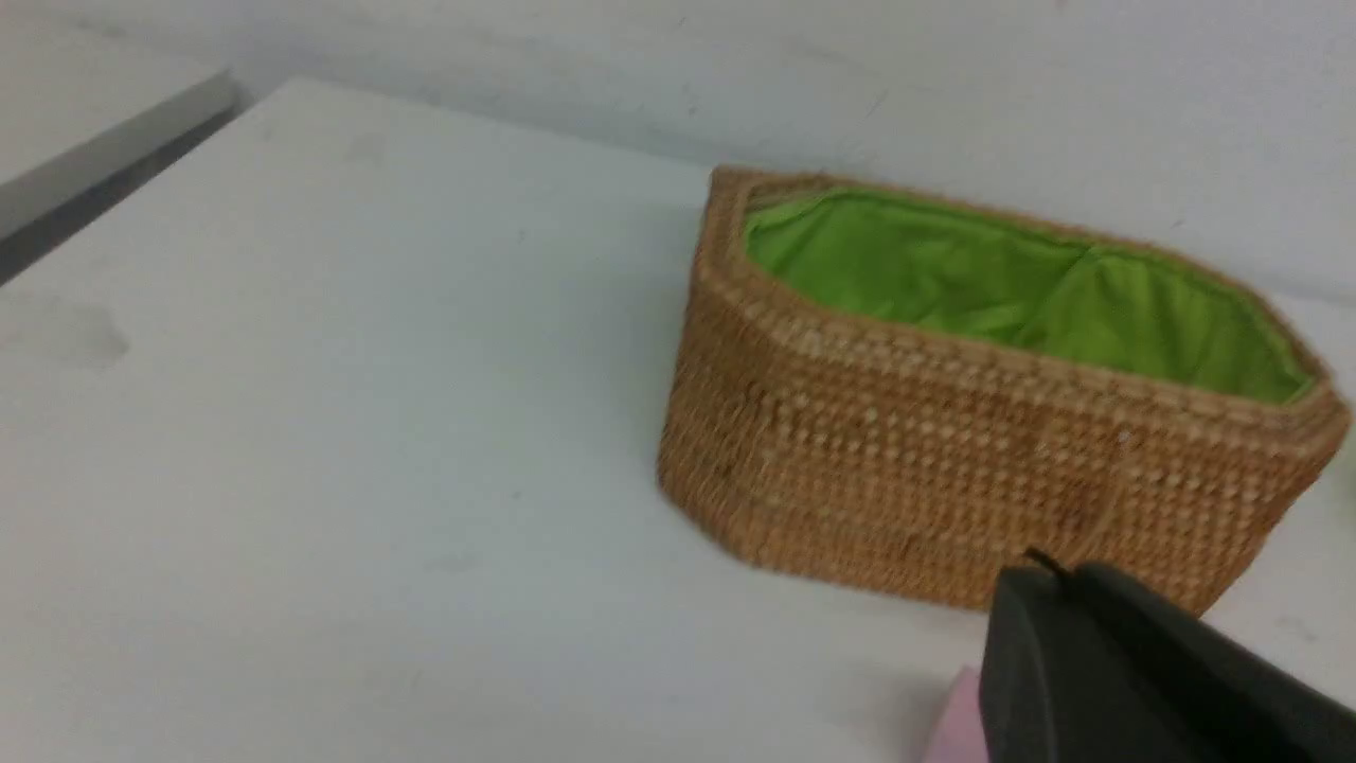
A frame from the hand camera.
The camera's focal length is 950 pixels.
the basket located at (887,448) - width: 24.6 cm
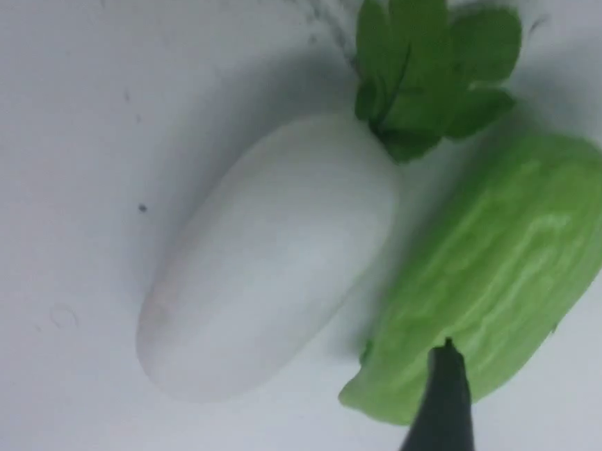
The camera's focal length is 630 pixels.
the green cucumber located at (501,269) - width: 5.0 cm
